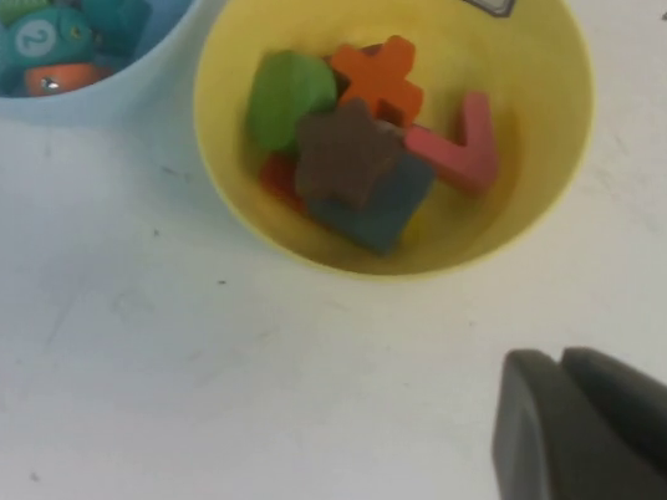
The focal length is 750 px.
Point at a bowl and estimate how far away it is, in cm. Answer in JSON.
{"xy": [310, 6], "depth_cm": 26.7}
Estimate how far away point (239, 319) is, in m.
0.263
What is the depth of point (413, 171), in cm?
24.0
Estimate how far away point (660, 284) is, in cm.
25.2
